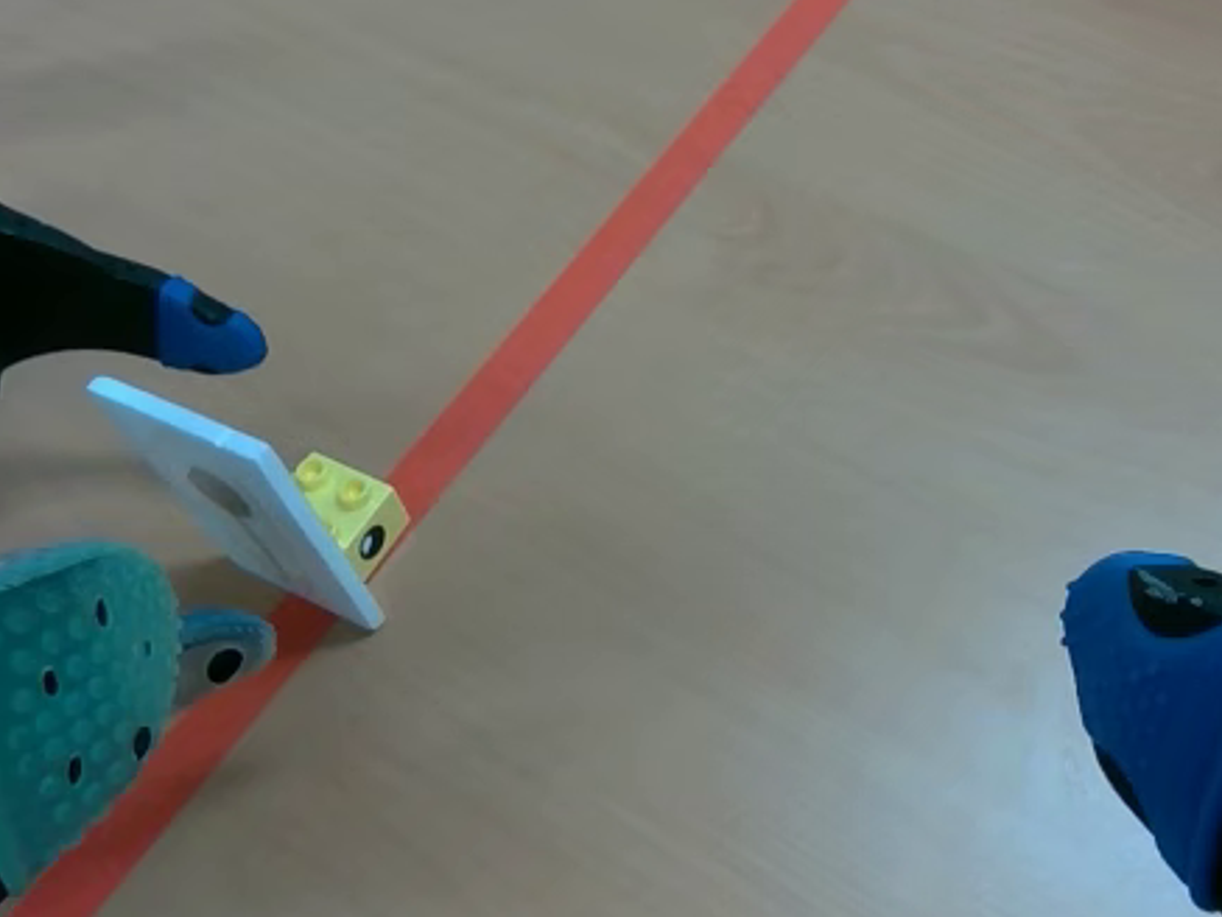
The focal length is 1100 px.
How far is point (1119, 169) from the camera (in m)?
0.408
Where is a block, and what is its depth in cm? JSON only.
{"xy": [362, 513], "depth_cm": 32.8}
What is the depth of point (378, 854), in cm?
30.3
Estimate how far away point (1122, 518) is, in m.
0.341
